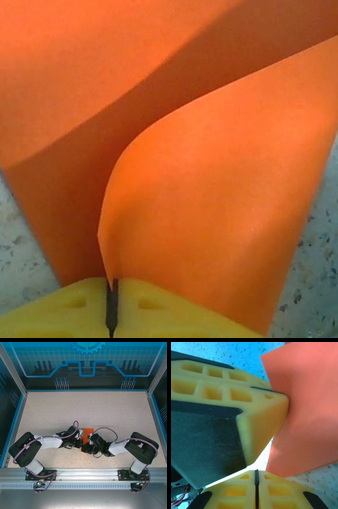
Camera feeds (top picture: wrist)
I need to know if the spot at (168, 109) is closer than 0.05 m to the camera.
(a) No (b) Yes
a
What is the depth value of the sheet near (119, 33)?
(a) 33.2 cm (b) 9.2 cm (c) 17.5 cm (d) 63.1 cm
b
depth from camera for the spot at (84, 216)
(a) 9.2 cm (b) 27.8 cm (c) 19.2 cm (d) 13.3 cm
a
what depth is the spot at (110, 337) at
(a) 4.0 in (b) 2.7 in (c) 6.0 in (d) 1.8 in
b
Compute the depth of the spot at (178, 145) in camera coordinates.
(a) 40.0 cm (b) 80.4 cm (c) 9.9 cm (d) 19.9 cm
c
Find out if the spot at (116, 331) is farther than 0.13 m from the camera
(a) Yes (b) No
b
